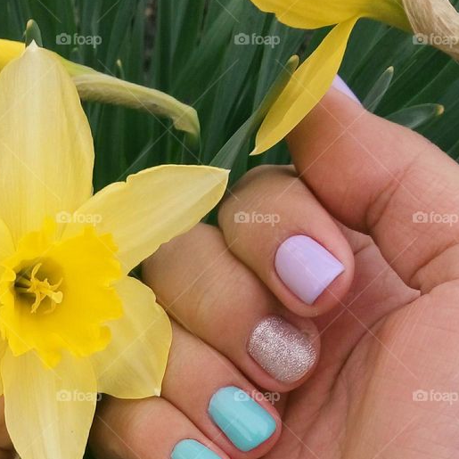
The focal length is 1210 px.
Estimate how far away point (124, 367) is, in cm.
21.8
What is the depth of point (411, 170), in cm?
21.3
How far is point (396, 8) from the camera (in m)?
0.196
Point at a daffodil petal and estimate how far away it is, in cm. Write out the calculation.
Pixel: (35, 143)
Opposite edges: (33, 44), (33, 231)
Size in the image = 231 - 44 = 187 px
True size ≈ 3.2 cm
Depth = focal length × true size / size in the image = 1210 × 3.2 / 187 = 20.7 cm
